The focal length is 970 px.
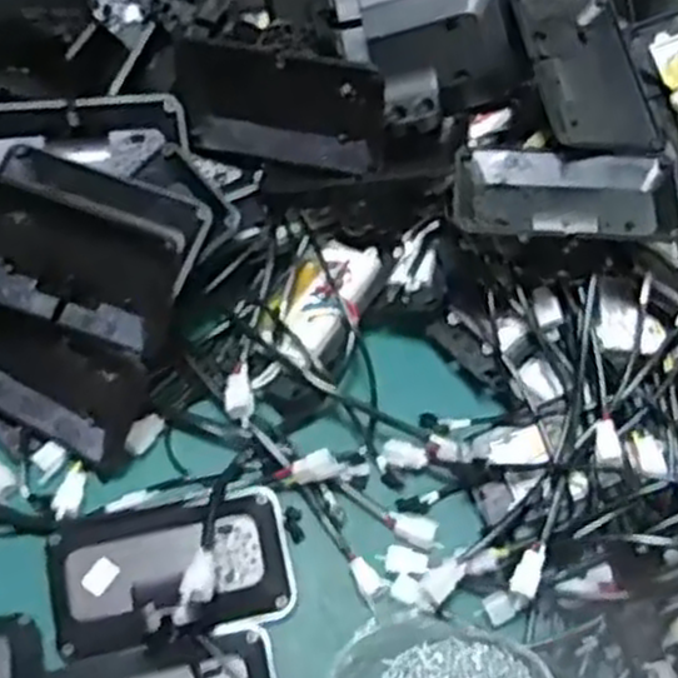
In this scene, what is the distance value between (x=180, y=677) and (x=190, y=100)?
424 mm

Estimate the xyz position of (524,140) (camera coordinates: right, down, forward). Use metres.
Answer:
(0.144, -0.151, 0.759)

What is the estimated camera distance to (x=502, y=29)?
749 millimetres

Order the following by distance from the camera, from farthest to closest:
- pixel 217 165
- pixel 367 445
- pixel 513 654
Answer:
pixel 217 165 → pixel 367 445 → pixel 513 654

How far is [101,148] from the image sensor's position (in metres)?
0.772

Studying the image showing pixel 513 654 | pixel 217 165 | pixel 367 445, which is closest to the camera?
pixel 513 654

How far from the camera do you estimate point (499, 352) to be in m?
0.720

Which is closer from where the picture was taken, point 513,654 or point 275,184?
point 513,654

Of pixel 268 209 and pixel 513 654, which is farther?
pixel 268 209

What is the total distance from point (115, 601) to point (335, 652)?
0.496ft

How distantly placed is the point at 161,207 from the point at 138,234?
0.097 meters

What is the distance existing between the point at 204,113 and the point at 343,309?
188mm

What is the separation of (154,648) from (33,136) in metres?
0.387

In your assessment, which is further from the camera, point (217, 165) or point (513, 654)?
point (217, 165)

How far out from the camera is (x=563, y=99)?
29.27 inches

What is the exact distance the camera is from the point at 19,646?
64.1 centimetres

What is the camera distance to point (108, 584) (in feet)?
2.133

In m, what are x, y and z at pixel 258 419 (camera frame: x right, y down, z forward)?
(-0.058, 0.061, 0.720)

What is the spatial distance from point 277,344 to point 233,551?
0.530 ft

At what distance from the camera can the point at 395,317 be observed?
0.787 m

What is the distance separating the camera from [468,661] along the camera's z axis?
63.4cm

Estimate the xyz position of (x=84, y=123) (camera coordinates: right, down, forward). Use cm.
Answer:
(-18.9, -15.9, 76.7)

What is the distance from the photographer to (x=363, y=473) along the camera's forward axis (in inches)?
28.30
